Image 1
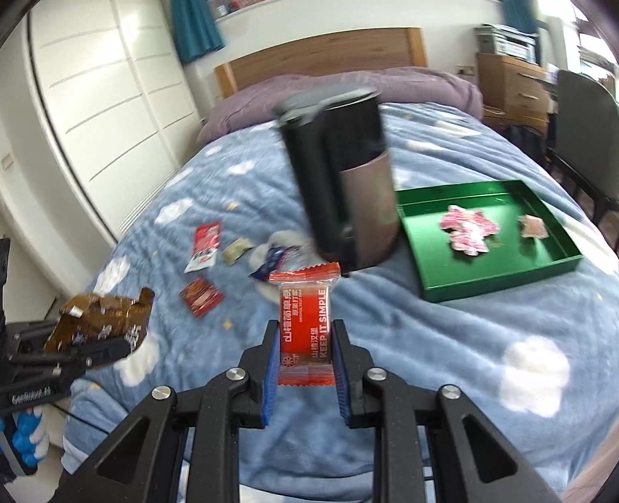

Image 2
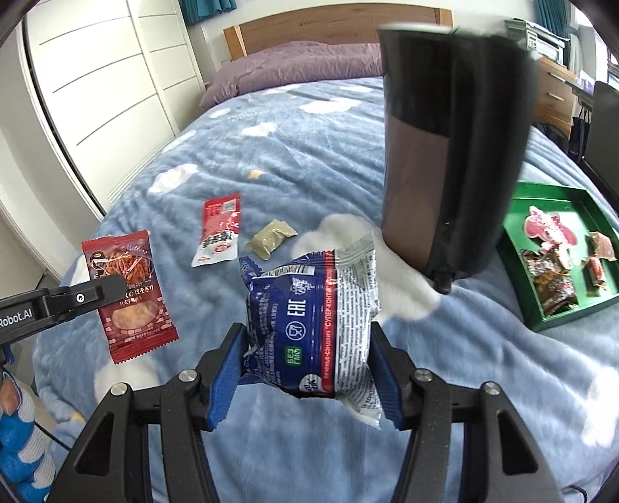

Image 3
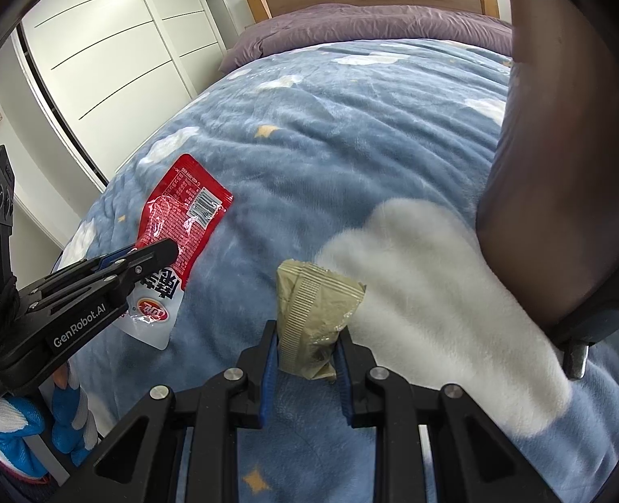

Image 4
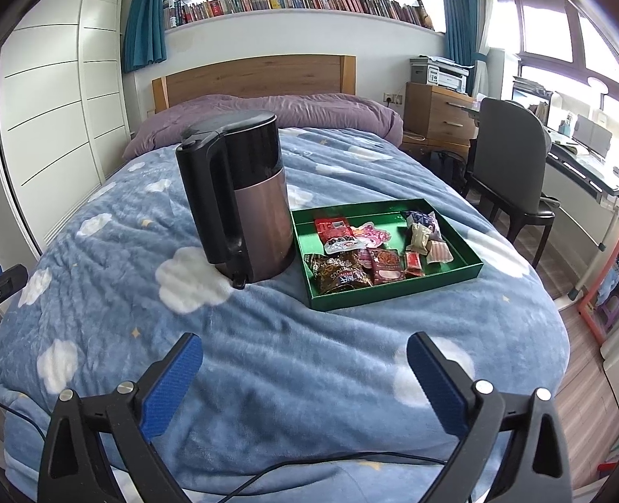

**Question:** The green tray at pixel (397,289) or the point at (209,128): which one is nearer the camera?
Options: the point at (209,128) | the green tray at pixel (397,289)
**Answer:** the point at (209,128)

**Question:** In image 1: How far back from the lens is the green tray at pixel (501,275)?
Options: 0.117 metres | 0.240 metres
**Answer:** 0.240 metres

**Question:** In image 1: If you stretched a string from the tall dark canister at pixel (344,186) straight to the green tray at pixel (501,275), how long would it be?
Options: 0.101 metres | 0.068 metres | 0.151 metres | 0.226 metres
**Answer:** 0.226 metres

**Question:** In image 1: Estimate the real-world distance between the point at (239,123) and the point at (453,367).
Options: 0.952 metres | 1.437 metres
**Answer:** 1.437 metres

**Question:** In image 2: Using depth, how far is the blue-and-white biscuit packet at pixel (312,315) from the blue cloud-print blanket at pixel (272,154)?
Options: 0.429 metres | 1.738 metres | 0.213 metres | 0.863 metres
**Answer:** 0.429 metres

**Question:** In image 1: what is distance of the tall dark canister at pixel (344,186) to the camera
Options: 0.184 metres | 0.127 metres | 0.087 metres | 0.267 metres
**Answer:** 0.267 metres

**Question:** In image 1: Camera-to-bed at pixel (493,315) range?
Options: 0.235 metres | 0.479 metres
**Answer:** 0.235 metres

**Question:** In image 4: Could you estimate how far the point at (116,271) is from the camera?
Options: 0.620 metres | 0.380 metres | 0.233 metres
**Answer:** 0.380 metres

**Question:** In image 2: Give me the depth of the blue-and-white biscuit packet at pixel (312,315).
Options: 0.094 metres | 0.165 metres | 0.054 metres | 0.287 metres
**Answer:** 0.094 metres

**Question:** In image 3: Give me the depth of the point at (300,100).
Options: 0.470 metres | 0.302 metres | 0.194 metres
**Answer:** 0.302 metres

